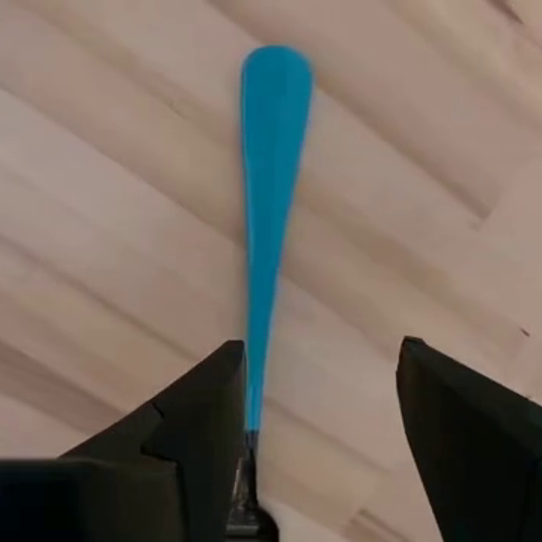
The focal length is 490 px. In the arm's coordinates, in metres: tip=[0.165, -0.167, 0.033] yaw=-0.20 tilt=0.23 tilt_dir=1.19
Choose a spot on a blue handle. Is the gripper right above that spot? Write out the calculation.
Blue handle: pixel (265, 196)
Spot straight below the gripper: (309, 314)
Error right in the picture ~ -0.014 m
Error up in the picture ~ 0.037 m
Picture right, in the arm's axes = (cos(yaw), sin(yaw)) = (cos(-0.20), sin(-0.20)) = (0.980, -0.199)
Picture up, in the arm's axes = (-sin(yaw), cos(yaw)) = (0.199, 0.980)
Move = error right * picture right + error up * picture up = -0.014 * (0.980, -0.199) + 0.037 * (0.199, 0.980) = (-0.006, 0.039) m
Target = tip + move = (0.165, -0.167) + (-0.006, 0.039) = (0.159, -0.128) m
Distance to move = sqrt((-0.006)**2 + 0.039**2) = 0.039 m
Lined up (within 0.02 m)? 0.039 >= 0.02, so no
